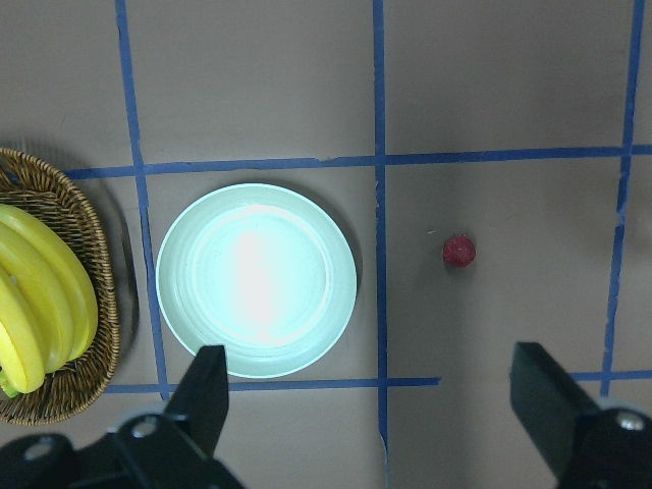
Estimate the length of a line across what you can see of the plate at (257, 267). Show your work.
Real size ≈ 19.7 cm
Edges: (166, 233), (346, 325)
Size in pixels = sqrt((346 - 166)^2 + (325 - 233)^2) = 202 px
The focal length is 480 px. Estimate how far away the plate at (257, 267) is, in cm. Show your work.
Distance from the camera = focal length * real size / size in pixels = 480 * 19.7 / 202 = 46.8 cm
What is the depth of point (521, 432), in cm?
52.4
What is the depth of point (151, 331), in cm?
50.6
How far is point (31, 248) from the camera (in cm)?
42.8
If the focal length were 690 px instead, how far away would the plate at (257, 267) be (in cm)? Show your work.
Distance from the camera = focal length * real size / size in pixels = 690 * 19.7 / 202 = 67.3 cm
